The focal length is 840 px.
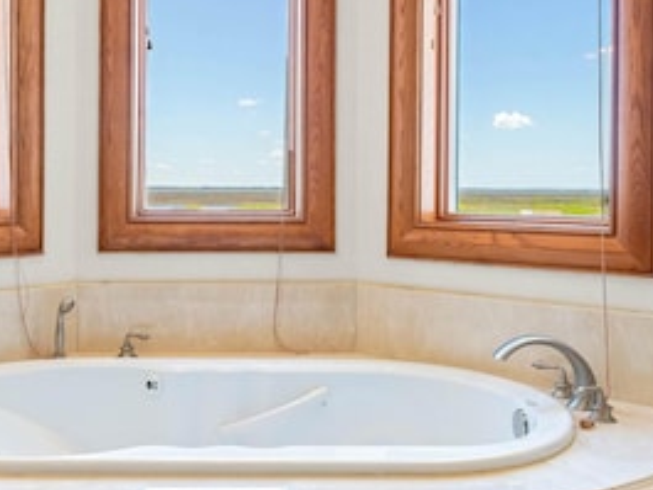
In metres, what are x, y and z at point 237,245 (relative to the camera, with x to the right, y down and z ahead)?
(-0.28, 0.00, 2.55)

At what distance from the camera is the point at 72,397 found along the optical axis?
7.09 ft

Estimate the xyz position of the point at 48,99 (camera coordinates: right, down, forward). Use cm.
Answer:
(-82, -43, 239)

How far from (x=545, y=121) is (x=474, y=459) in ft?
4.11

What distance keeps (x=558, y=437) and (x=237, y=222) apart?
1.21m

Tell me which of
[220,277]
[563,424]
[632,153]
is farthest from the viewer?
[220,277]

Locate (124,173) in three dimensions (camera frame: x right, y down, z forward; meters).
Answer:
(-0.61, -0.22, 2.48)

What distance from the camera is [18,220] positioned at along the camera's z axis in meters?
2.34

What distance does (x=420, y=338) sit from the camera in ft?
8.08

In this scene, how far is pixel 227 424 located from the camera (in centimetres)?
223

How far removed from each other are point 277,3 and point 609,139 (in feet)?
3.54

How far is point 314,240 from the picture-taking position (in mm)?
2590

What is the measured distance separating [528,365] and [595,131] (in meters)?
0.66

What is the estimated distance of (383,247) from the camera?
2576mm

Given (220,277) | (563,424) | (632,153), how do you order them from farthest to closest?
(220,277) > (632,153) > (563,424)

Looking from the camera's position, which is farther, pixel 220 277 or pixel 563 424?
pixel 220 277

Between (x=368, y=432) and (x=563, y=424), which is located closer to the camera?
(x=563, y=424)

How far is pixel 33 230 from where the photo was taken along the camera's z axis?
2358 millimetres

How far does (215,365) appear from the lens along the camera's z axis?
89.2 inches

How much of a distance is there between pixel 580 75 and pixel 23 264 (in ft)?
5.40

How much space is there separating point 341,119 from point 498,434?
1.05 meters

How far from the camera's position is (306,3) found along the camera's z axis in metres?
2.56
